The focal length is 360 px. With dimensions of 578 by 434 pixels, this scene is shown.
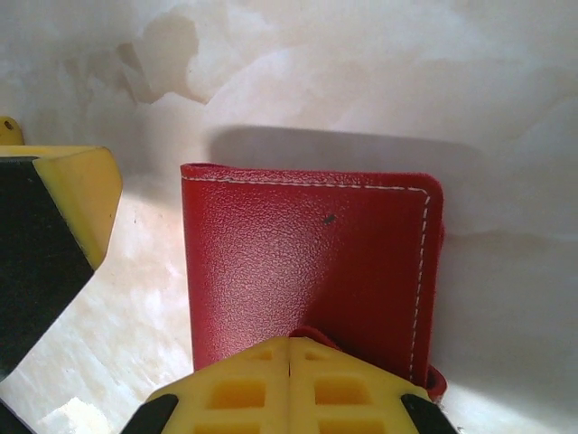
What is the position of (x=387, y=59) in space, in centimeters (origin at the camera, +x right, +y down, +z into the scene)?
(2.3, -3.7, 8.1)

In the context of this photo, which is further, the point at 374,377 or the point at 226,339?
the point at 226,339

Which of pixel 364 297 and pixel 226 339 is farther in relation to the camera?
pixel 226 339

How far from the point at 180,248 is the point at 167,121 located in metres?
0.047

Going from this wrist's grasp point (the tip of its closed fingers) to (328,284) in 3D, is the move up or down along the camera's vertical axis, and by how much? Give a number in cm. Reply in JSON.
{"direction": "up", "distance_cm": 2.0}

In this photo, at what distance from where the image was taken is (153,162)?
0.131 metres

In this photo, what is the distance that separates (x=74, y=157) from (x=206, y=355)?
7.0 cm

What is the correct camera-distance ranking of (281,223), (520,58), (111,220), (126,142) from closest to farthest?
(520,58)
(281,223)
(111,220)
(126,142)

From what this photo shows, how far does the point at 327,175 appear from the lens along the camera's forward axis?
0.083 metres

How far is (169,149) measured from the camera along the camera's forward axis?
12.6cm

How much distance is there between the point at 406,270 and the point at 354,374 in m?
0.025

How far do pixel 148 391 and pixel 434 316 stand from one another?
14.9 cm

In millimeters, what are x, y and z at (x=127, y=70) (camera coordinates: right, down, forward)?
(-58, -54, 127)

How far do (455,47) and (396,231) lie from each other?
40mm

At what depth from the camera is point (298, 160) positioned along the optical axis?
100mm

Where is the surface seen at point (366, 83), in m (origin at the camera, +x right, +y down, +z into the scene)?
(0.018, -0.033, 0.085)

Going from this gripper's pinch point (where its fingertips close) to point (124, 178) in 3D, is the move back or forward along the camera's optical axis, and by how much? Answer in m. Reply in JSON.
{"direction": "forward", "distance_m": 0.050}

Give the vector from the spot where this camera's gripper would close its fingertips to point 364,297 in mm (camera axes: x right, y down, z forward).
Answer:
(17, -17, -8)

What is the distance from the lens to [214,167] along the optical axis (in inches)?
3.86

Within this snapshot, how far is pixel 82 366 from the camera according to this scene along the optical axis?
0.686 feet

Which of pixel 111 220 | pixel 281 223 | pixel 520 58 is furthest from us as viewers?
pixel 111 220

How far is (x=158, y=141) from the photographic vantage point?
127 mm

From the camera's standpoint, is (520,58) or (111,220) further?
(111,220)

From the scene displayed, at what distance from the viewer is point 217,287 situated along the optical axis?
10.5 cm

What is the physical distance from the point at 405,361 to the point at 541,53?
7.0 centimetres

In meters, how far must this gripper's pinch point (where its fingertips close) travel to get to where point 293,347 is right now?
0.012

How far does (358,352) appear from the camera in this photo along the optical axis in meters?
0.089
